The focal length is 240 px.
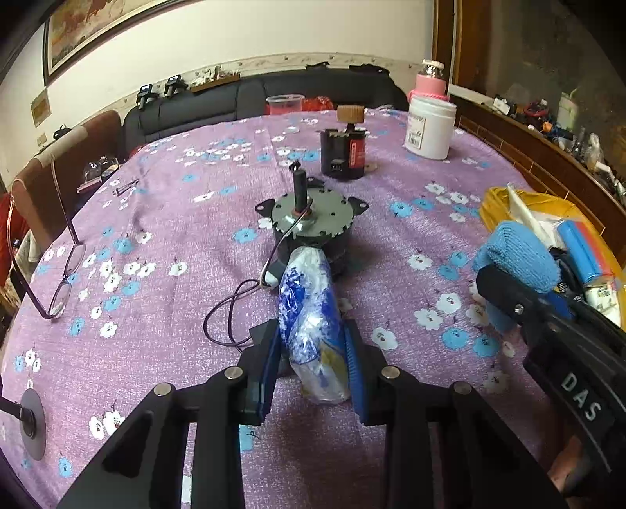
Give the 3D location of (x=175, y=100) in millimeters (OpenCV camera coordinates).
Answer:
(-820, -979, 1025)

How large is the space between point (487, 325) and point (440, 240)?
97 mm

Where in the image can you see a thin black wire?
[223,309]

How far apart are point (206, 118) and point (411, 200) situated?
4.448 ft

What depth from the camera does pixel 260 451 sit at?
0.338 feet

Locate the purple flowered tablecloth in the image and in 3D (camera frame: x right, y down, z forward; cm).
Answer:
(176, 235), at (-14.6, -3.0, 22.9)

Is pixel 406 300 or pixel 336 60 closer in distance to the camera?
pixel 406 300

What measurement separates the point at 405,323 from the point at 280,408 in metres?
0.10

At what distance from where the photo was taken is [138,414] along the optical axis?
4.8 centimetres

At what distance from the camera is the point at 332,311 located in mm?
105

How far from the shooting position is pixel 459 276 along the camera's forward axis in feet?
0.60

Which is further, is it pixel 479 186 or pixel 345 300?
pixel 479 186

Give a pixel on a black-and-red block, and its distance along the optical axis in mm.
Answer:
[344,153], 263 mm

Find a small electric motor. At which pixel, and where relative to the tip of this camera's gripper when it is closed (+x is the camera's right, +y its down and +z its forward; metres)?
[313,223], offset (0.001, -0.060, 0.023)

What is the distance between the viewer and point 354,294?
0.583 ft

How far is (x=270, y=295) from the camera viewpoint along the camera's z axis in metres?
0.17

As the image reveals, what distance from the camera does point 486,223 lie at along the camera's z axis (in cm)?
23.3

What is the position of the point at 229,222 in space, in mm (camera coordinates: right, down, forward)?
(-87, -44, 241)

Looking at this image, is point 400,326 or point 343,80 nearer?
point 400,326

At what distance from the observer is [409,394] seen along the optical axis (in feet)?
0.21

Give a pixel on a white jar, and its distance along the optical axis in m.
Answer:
(430, 129), 0.321 m

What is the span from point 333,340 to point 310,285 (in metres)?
0.03

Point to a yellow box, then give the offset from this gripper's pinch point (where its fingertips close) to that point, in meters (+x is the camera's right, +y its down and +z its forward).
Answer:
(493, 204), offset (0.210, -0.103, 0.083)
